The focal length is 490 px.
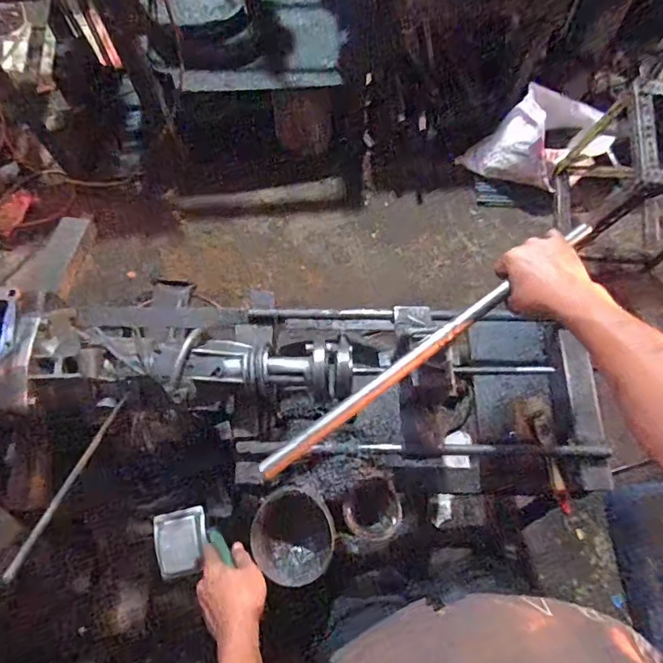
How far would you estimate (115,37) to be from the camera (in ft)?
4.428

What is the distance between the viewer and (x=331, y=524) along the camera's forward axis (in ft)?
2.201

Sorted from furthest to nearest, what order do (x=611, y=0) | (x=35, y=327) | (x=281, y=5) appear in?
(x=281, y=5), (x=611, y=0), (x=35, y=327)

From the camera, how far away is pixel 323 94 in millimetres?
1545

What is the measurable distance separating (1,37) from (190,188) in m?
0.997

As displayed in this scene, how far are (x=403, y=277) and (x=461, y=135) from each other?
0.502 m

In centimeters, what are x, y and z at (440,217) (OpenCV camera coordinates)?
(36.4, -38.2, 163.4)

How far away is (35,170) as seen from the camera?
5.468 feet

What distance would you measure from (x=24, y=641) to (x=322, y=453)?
3.481 ft

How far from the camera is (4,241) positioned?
159.9 cm

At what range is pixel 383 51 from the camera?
4.625ft

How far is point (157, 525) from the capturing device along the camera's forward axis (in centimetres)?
69.9

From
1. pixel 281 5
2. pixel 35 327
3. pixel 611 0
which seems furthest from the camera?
pixel 281 5

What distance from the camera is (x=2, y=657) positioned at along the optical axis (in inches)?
45.97

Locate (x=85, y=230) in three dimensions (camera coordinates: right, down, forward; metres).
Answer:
(-0.823, -0.339, 1.632)

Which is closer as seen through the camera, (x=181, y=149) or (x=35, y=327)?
(x=35, y=327)

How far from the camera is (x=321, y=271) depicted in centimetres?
159.3

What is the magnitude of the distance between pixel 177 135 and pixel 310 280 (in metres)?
0.619

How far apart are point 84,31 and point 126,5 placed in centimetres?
23.4

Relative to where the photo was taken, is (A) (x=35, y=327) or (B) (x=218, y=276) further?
(B) (x=218, y=276)

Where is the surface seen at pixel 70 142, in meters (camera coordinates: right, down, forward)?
(-0.883, -0.638, 1.648)

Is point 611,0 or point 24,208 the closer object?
point 611,0

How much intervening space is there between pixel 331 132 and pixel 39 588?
1536mm
